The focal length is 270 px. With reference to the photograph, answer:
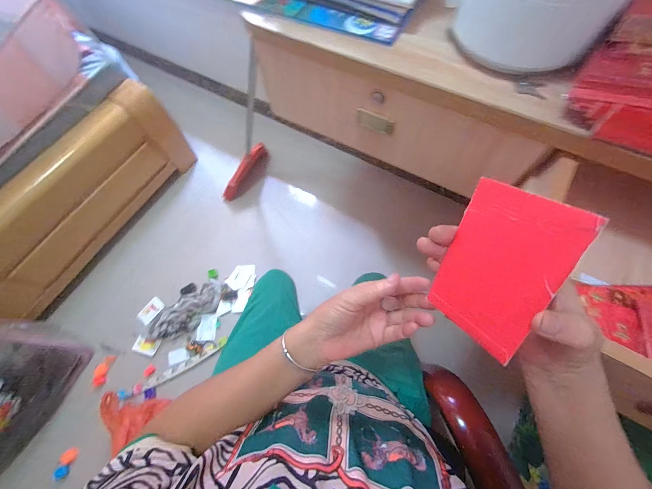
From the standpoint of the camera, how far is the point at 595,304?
0.400 metres

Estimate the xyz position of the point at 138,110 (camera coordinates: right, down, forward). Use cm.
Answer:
(-74.3, -53.0, 108.5)

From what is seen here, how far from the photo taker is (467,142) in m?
0.434

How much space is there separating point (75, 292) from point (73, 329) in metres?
0.161

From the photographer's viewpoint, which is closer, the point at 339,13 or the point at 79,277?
the point at 339,13

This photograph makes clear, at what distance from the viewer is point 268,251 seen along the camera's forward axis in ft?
4.603

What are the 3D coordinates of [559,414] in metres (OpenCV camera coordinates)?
(0.200, 0.146, 0.235)

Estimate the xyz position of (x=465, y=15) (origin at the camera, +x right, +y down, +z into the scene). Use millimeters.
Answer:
(185, -304, 364)

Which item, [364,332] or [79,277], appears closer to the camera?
[364,332]

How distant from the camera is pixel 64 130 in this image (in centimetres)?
98.9

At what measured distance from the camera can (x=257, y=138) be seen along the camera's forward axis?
4.239 feet

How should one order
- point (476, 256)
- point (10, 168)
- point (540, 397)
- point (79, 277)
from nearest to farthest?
point (476, 256) < point (540, 397) < point (10, 168) < point (79, 277)

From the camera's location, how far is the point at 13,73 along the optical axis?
0.877 m

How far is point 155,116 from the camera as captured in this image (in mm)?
1144

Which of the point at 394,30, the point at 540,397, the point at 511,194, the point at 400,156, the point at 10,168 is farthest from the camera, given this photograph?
the point at 10,168

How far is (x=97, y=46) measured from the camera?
953mm

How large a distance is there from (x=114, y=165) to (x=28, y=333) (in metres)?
0.674

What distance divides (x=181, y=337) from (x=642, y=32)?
136.3cm

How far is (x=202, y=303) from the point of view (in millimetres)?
1120

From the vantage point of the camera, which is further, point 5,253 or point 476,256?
point 5,253

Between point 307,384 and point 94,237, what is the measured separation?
1.296 metres

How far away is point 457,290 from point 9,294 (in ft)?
4.980

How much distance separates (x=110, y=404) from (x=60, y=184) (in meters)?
0.819
